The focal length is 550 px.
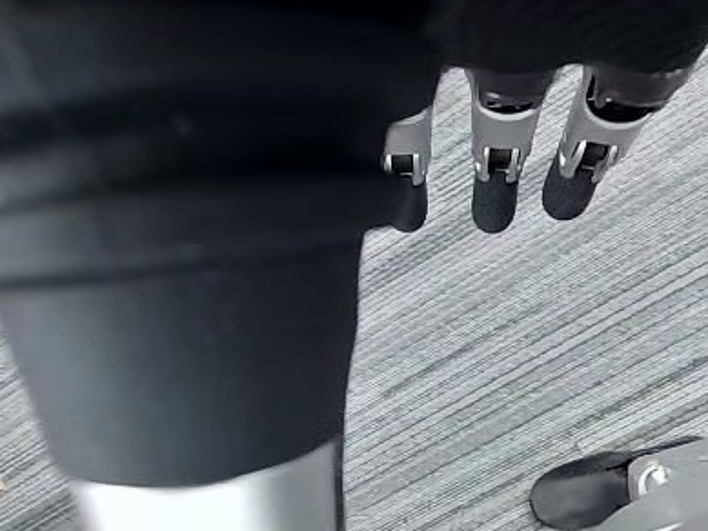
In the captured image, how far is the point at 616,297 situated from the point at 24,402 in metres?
0.79

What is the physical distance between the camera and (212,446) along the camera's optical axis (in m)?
0.05

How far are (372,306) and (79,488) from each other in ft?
1.98

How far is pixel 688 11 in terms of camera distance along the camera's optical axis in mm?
79

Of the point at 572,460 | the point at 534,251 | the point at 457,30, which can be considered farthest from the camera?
the point at 534,251

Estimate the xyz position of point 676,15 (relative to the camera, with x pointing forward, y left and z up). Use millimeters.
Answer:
(80, -46, 35)

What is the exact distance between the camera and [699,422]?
49.6cm

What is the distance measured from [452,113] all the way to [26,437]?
0.72 m

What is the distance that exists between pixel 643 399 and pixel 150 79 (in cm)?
58.3

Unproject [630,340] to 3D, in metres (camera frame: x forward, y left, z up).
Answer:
(0.536, -0.286, -0.076)

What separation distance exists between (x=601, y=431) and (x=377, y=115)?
0.56 m

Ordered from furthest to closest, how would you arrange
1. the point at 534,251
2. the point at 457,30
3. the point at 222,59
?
the point at 534,251, the point at 457,30, the point at 222,59

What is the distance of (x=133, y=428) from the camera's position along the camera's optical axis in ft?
0.17

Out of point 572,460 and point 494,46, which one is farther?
point 572,460

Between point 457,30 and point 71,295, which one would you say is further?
point 457,30

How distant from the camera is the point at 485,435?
22.24 inches

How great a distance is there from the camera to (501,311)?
596 mm

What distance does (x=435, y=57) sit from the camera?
0.219ft

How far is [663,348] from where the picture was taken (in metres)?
0.52

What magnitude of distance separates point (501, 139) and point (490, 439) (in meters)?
0.46

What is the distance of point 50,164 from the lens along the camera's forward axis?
0.04 meters

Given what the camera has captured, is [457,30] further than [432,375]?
No

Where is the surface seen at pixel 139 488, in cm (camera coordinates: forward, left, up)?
(5.2, 2.0, -2.1)
